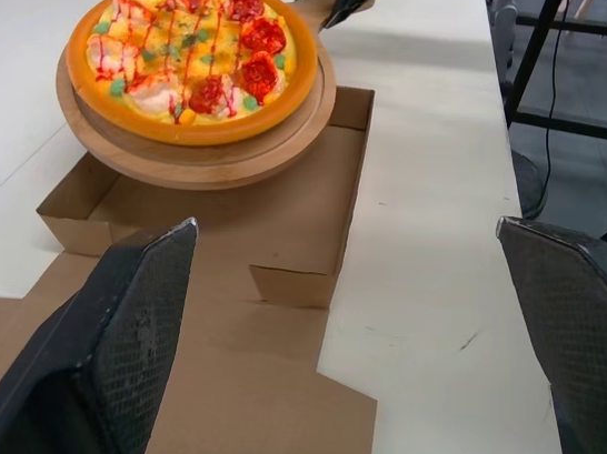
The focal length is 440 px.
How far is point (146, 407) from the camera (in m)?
0.07
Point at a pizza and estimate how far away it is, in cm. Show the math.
Position in the image: (189, 53)
Edges: (86, 64), (293, 39)
Size in the image = √((293 - 86)² + (64 - 39)²) = 209 px
True size ≈ 14.1 cm
Depth = focal length × true size / size in the image = 440 × 14.1 / 209 = 29.7 cm
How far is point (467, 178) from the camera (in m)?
0.37
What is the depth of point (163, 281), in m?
0.08
